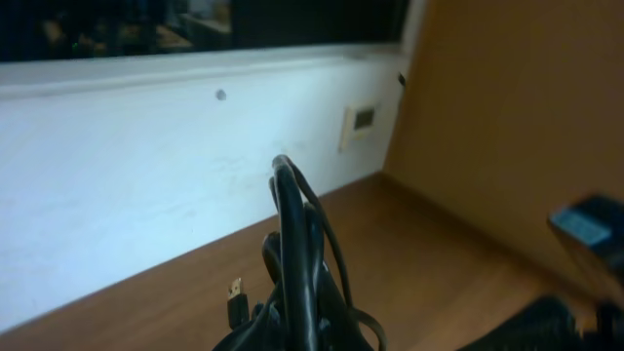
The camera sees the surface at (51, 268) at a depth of 49.8 cm.
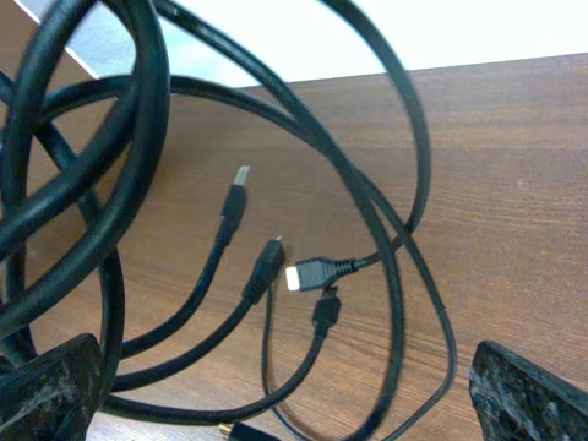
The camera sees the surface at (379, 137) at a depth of 55.6 cm.
